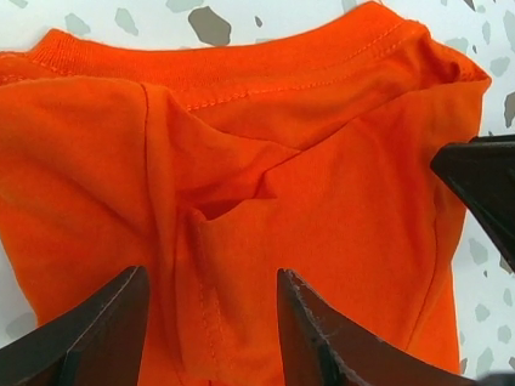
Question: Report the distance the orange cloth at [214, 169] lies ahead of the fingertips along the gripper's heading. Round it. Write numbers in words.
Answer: Two inches.

